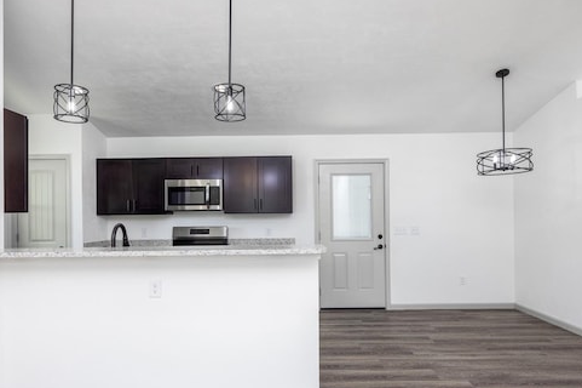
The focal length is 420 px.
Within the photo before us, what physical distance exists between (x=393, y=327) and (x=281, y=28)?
324cm

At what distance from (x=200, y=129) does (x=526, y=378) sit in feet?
13.7

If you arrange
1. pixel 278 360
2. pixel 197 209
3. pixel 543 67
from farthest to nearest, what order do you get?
pixel 197 209
pixel 543 67
pixel 278 360

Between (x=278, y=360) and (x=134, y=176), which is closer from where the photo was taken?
(x=278, y=360)

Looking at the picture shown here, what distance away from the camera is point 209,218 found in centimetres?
534

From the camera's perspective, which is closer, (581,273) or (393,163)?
(581,273)

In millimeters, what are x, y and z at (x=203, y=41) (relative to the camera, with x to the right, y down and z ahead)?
(-732, -1268, 3564)

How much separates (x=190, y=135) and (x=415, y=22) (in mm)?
3089

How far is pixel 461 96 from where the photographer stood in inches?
181

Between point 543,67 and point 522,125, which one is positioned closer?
point 543,67

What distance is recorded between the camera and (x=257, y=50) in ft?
12.1

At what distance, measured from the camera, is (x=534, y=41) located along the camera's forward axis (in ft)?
12.2

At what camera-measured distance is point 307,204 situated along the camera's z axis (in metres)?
5.43

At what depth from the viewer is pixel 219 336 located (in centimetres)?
255

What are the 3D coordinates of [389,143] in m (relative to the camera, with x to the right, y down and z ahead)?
(1.28, -0.65, 5.54)

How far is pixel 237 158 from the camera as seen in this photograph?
5.08 m

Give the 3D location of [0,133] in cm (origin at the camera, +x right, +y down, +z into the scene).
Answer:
(-187, -38, 270)

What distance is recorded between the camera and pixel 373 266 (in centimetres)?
549

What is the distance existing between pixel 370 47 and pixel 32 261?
3074 millimetres

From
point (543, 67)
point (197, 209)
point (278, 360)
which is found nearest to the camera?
point (278, 360)

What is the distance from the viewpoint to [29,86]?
4.14 meters

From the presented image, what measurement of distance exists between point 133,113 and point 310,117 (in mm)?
2013

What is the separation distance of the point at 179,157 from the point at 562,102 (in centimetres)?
442
